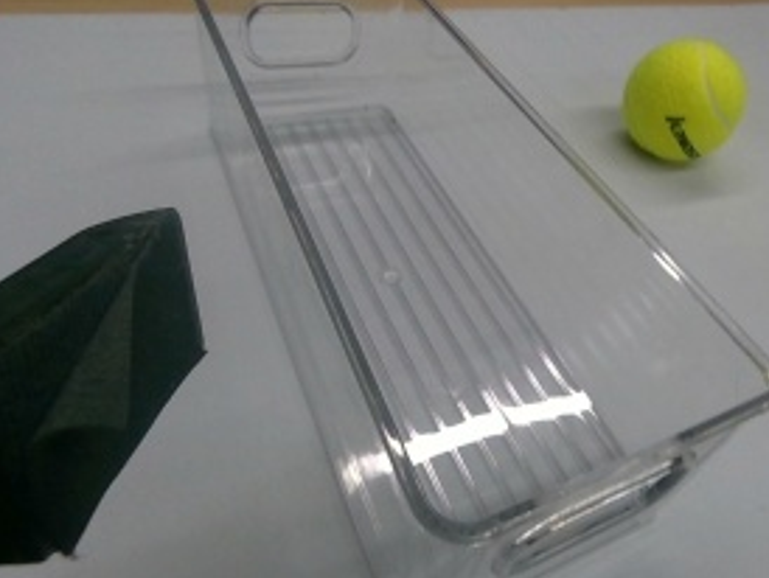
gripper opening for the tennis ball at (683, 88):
63 mm
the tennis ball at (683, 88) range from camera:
312 mm
